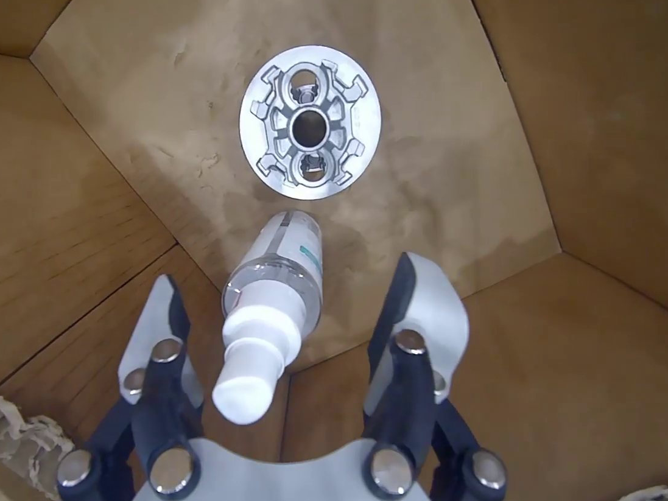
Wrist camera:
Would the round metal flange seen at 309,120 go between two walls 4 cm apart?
nope
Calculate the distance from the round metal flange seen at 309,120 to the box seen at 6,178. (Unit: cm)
14.6 cm
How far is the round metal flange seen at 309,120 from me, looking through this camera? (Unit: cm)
15.8 cm
